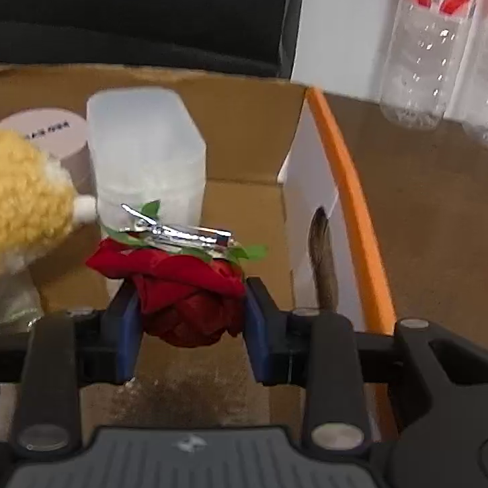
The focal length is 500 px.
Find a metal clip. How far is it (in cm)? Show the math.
Position in the image: (160, 234)
Edges: (134, 223), (228, 247)
Size in the image = sqrt((228 - 134)^2 + (247 - 223)^2) = 97 px
Real size: about 3.0 cm
Depth = focal length * real size / size in the image = 500 * 3.0 / 97 = 15.5 cm
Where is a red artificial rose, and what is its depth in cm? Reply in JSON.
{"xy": [191, 301], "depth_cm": 13.0}
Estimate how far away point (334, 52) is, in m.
0.435
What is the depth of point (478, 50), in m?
0.357
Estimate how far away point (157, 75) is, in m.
0.279
